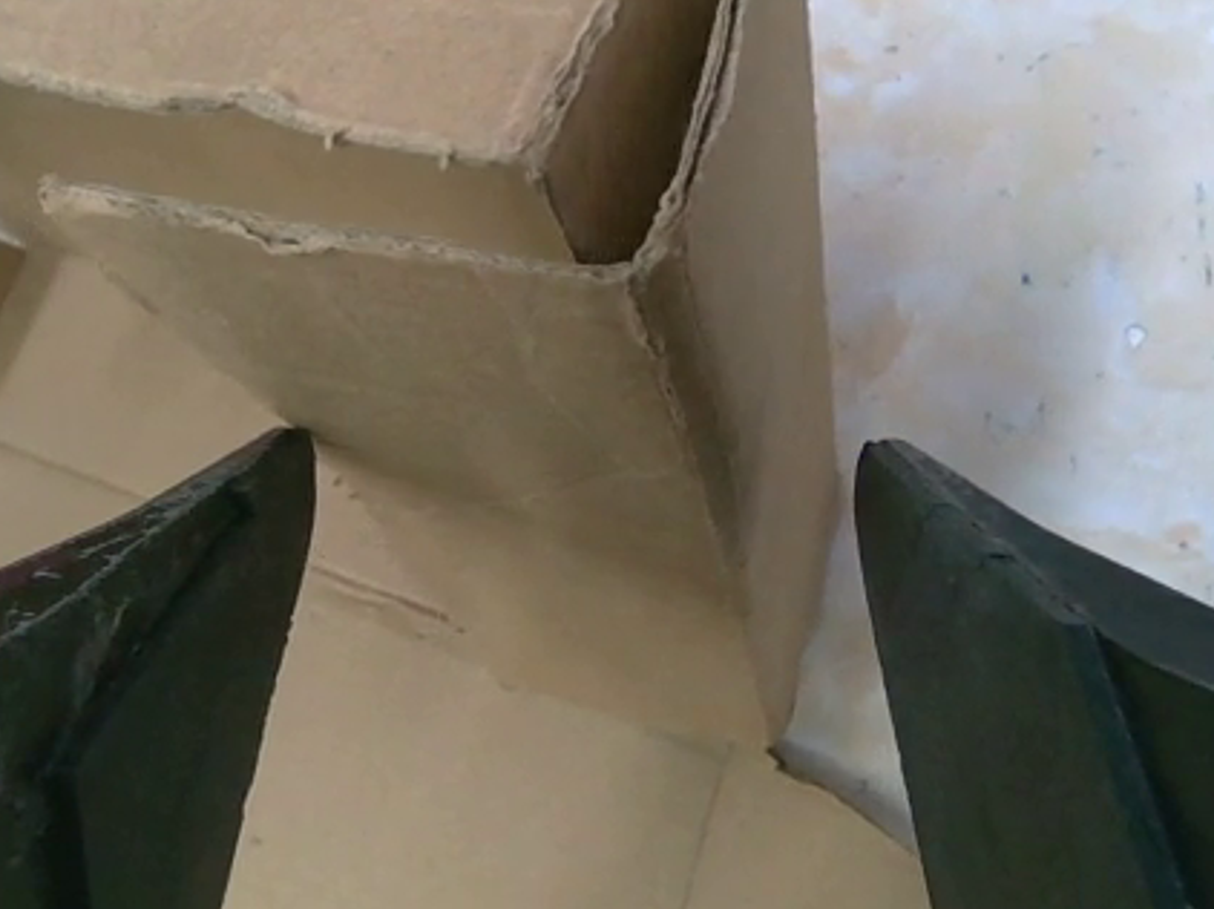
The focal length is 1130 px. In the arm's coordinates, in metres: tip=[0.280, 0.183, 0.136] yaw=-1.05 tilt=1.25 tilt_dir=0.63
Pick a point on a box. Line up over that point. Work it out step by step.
Box: at (386, 38)
Going straight down, the gripper lands at: (572, 475)
Error right in the picture ~ 0.005 m, ignoring height (the point only appears left of the landing spot because of the viewpoint)
Error up in the picture ~ 0.020 m
Picture right, in the arm's axes = (cos(yaw), sin(yaw)) = (cos(-1.05), sin(-1.05)) = (0.498, -0.867)
Picture up, in the arm's axes = (-sin(yaw), cos(yaw)) = (0.867, 0.498)
Move = error right * picture right + error up * picture up = 0.005 * (0.498, -0.867) + 0.020 * (0.867, 0.498) = (0.020, 0.006) m
New position = tip + move = (0.280, 0.183) + (0.020, 0.006) = (0.300, 0.189) m
Length of the move = sqrt(0.020**2 + 0.006**2) = 0.021 m
Lined up already (within 0.02 m)? 0.021 >= 0.02, so no
